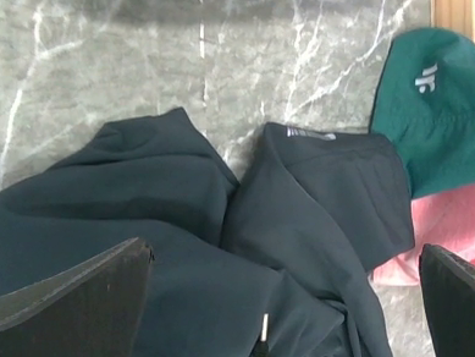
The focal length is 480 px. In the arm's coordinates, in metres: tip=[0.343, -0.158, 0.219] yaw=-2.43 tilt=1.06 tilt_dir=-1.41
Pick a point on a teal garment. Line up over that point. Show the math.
Teal garment: pixel (464, 122)
Spot straight below the gripper: (106, 217)
Offset right in the picture: about 0.280 m
Offset up in the picture: about 0.070 m
Picture right, in the arm's axes = (cos(yaw), sin(yaw)) = (cos(-2.43), sin(-2.43)) = (-0.757, -0.653)
Picture up, in the arm's axes = (-sin(yaw), cos(yaw)) = (0.653, -0.757)
Move = offset right * picture right + offset up * picture up = 0.280 * (-0.757, -0.653) + 0.070 * (0.653, -0.757) = (-0.166, -0.236) m
Target = tip + move = (0.343, -0.158) + (-0.166, -0.236) = (0.177, -0.394) m
Distance to move = sqrt((-0.166)^2 + (-0.236)^2) = 0.289 m
Already lined up (within 0.02 m)? 0.289 >= 0.02, so no
